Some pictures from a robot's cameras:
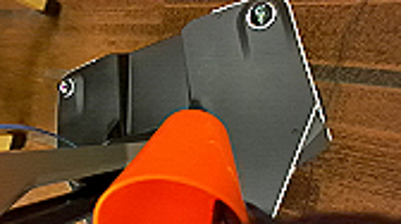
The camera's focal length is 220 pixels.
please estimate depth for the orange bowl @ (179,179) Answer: 0.094 m
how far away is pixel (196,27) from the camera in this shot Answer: 0.476 m
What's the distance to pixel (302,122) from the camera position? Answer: 0.369 m
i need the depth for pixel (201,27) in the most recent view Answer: 0.471 m
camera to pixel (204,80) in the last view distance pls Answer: 0.454 m
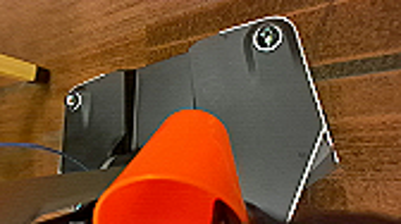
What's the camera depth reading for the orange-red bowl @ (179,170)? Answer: 0.101 m
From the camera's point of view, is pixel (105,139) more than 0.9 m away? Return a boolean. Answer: false
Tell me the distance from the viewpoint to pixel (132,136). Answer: 0.537 m
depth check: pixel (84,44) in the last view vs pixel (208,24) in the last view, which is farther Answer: pixel (84,44) in the last view
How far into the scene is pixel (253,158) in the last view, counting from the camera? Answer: 0.392 m
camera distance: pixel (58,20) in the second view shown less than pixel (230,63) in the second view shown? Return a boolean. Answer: false
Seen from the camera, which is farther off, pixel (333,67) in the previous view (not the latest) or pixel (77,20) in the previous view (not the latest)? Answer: pixel (77,20) in the previous view (not the latest)
